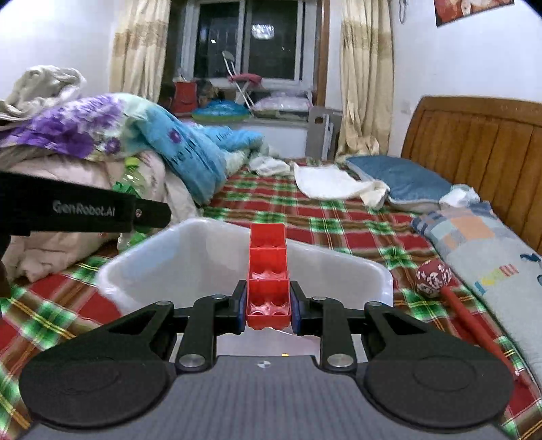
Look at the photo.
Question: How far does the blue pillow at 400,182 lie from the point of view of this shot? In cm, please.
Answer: 86.3cm.

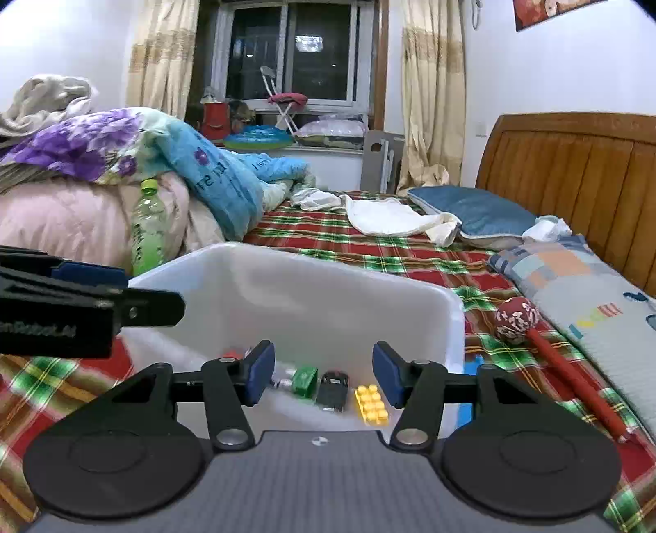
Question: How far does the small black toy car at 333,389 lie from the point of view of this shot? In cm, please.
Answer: 30.2cm.

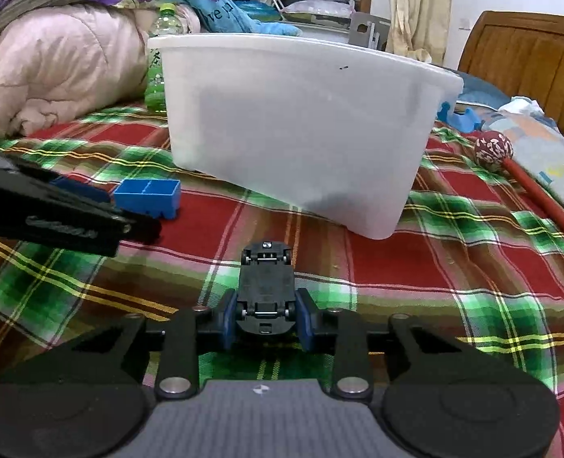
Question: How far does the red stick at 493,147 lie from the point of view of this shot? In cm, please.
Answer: 39.7cm.

